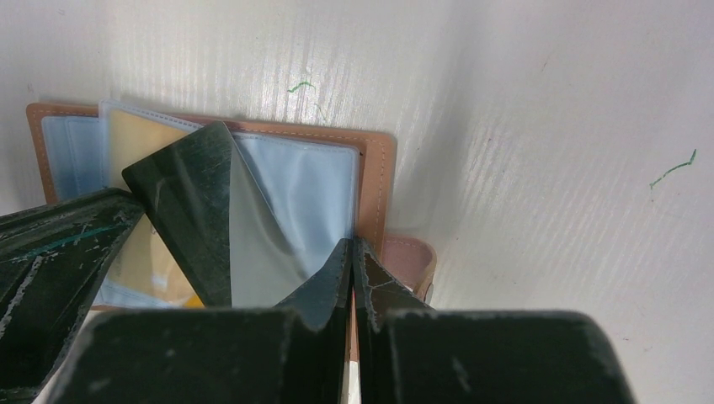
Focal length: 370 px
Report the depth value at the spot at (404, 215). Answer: Roughly 14.6cm.
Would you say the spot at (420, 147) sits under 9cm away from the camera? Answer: No.
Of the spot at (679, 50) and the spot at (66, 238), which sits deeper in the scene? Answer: The spot at (66, 238).
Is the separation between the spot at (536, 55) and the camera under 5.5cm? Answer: No.
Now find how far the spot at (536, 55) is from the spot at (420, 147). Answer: Roughly 4.8cm.
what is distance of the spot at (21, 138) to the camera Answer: Roughly 16.7cm.
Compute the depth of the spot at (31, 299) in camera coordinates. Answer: Roughly 12.4cm.
